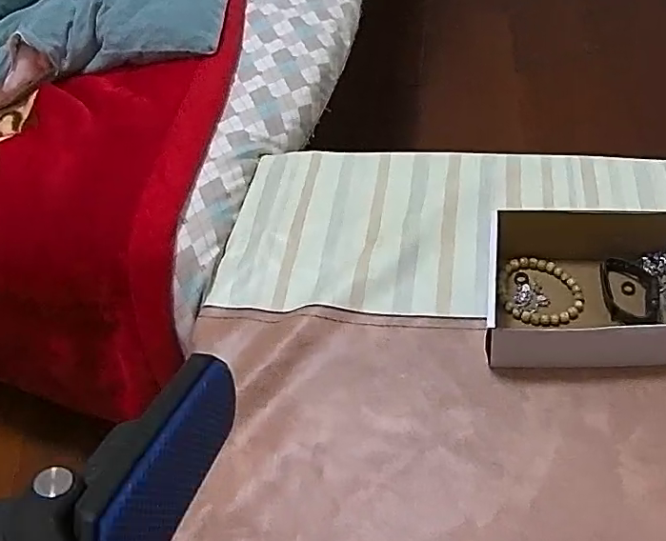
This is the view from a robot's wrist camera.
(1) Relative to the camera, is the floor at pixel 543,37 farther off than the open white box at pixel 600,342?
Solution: Yes
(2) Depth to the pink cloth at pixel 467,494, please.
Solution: 42.6 cm or so.
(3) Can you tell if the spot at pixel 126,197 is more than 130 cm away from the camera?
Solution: No
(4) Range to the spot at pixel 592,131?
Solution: Estimated at 123.6 cm.
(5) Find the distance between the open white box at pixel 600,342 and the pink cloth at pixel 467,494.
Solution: I get 16.0 cm.
